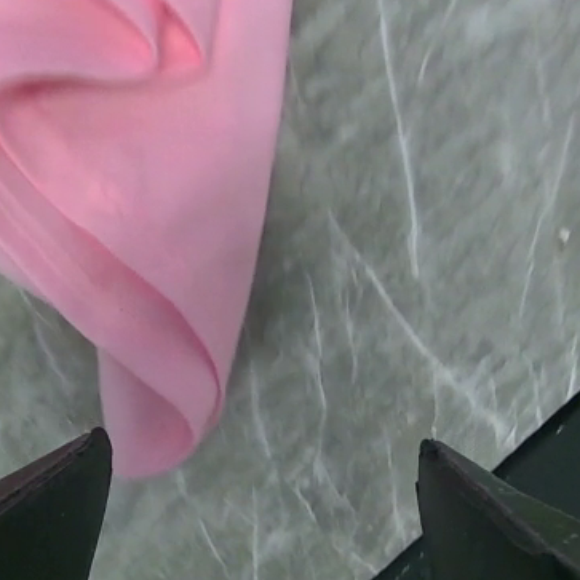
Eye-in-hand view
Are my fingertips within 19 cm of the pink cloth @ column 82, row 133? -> yes
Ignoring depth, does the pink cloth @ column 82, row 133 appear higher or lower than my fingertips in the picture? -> higher
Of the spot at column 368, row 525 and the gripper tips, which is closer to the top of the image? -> the gripper tips
